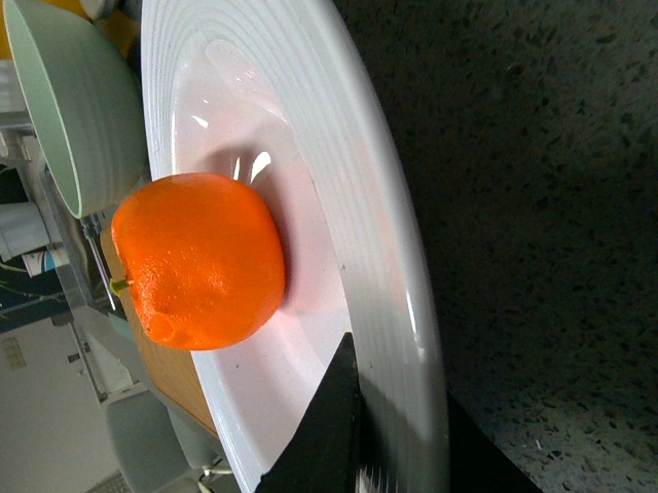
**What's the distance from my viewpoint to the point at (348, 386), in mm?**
Estimated at 80 millimeters.

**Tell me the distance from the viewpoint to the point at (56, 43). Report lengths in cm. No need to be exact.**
24 centimeters.

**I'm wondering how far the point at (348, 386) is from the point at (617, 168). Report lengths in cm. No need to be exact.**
It comes to 7 centimeters.

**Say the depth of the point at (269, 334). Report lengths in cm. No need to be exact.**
Its depth is about 19 centimeters.

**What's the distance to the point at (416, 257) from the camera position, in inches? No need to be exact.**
The depth is 2 inches.

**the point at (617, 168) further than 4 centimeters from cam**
Yes.

